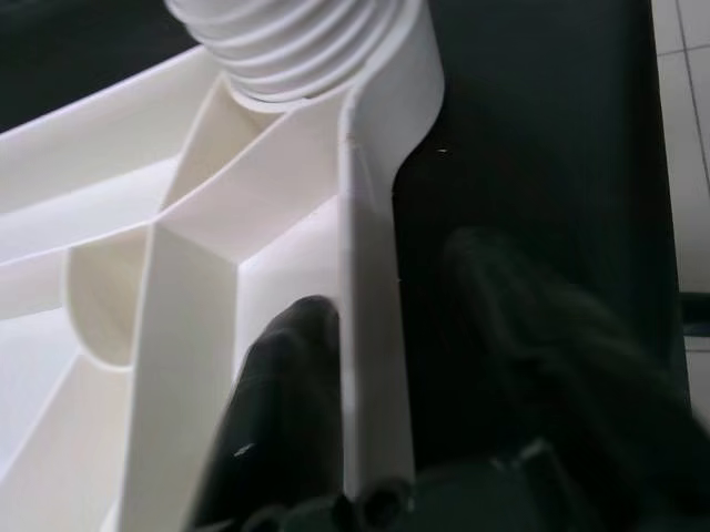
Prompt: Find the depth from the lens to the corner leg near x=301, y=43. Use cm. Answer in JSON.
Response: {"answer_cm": 10.3}

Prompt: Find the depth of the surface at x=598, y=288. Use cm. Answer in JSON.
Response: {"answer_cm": 11.0}

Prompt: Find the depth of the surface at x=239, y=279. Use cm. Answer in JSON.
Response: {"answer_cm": 15.9}

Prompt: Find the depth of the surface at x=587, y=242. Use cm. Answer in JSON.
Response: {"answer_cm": 11.5}

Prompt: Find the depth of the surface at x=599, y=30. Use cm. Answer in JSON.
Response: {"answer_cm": 13.6}

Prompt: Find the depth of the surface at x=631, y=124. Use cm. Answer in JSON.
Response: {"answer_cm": 12.4}

